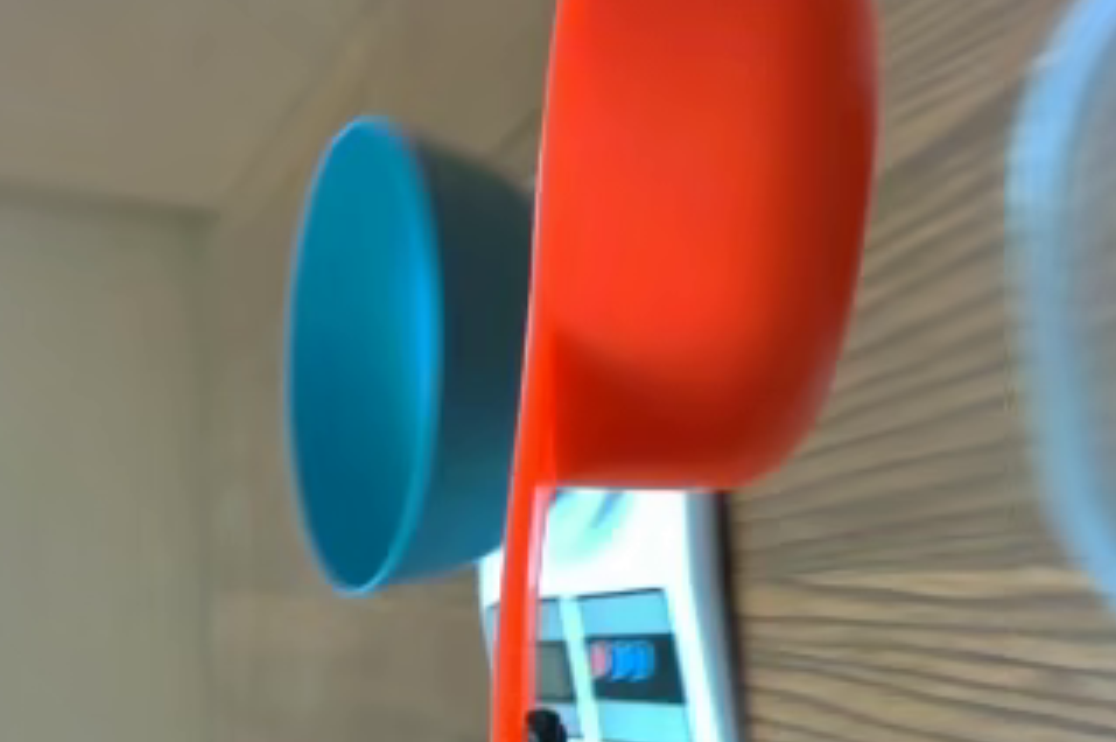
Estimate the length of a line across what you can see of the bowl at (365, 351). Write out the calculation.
Physical size ≈ 13.8 cm
Edge pixels: (386, 582), (420, 142)
Size in the image = √((420 − 386)² + (582 − 142)²) = 441 px
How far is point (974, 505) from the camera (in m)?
0.285
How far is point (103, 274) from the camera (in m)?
1.080
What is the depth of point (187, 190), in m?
1.046
